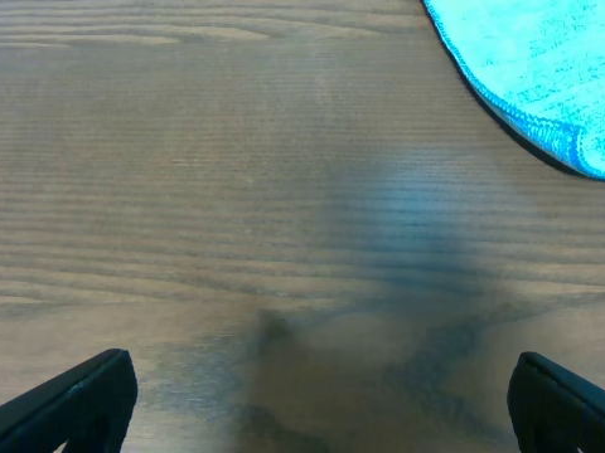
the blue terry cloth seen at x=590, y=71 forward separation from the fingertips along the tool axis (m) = 0.174
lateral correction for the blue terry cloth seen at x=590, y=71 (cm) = right: 15.4
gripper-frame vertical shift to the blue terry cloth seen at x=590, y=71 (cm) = up: 5.1
